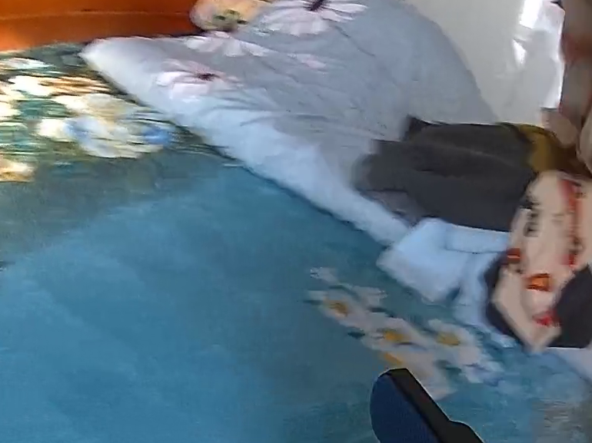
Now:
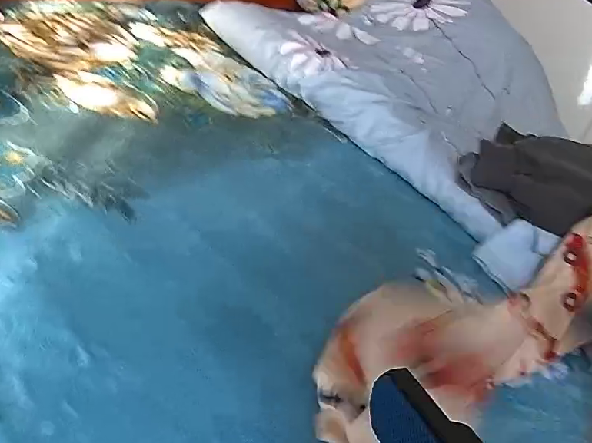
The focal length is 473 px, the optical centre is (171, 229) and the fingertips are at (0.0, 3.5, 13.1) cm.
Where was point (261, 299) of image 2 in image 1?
[120, 355]
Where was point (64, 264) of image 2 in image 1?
out of view
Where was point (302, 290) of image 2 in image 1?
[168, 337]
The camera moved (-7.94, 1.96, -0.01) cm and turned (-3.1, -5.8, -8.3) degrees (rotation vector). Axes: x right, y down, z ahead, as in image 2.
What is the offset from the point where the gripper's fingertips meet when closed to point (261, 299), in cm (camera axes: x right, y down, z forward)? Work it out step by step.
Match in image 1: (120, 355)
Lens distortion: small
Corrected for the turn = (120, 355) rotated by (3.1, 5.8, 8.3) degrees = (153, 322)
Disparity in x = 153 - 261 = -108 px
Pixels from centre = 153 - 171 = -18 px
Depth = (focal length × move right - pixels from centre × move ahead) / disparity = (473 × (-7.94) - (-18) × (-0.01)) / (-108) = (-3755.62 - 0.18) / (-108) = -3755.8 / (-108) = 34.8 cm
Right of the camera ≈ 6.8 cm
Down from the camera ≈ 5.2 cm
Offset = (right, down, depth) - fingertips = (6.8, 5.2, 34.8) - (0.0, 3.5, 13.1) = (6.8, 1.7, 21.7) cm
Between the fingers? no
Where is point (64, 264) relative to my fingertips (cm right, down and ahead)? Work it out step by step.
Match in image 1: out of view, so can't triangulate
Estimated depth ≈ 31.2 cm
Right of the camera ≈ -7.2 cm
Down from the camera ≈ 2.4 cm
Offset = (right, down, depth) - fingertips = (-7.2, 2.4, 31.2) - (0.0, 3.5, 13.1) = (-7.2, -1.1, 18.1) cm
Between the fingers? no
